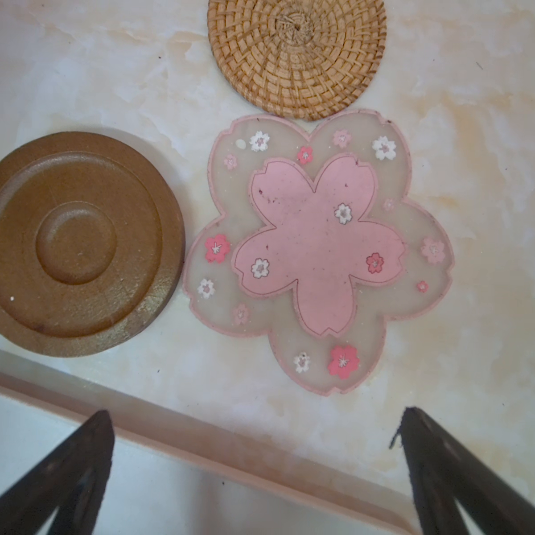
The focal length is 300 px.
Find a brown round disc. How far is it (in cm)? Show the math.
Location: (72, 242)
Edges: (33, 141), (110, 346)
Apparent span = sqrt((110 - 33)^2 + (346 - 141)^2) = 219 px
Actual span ≈ 10.9 cm
Depth = focal length * actual span / apparent span = 300 * 10.9 / 219 = 14.9 cm
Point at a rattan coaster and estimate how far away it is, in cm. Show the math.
Location: (298, 52)
Edges: (216, 60), (380, 60)
Apparent span = 380 - 216 = 164 px
Actual span ≈ 9.8 cm
Depth = focal length * actual span / apparent span = 300 * 9.8 / 164 = 17.9 cm
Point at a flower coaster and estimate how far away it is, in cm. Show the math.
Location: (319, 257)
Edges: (208, 165), (430, 308)
Apparent span = sqrt((430 - 208)^2 + (308 - 165)^2) = 264 px
Actual span ≈ 15.0 cm
Depth = focal length * actual span / apparent span = 300 * 15.0 / 264 = 17.0 cm
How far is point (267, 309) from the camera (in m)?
0.17
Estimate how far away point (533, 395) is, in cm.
17.4
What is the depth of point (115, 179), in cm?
16.1
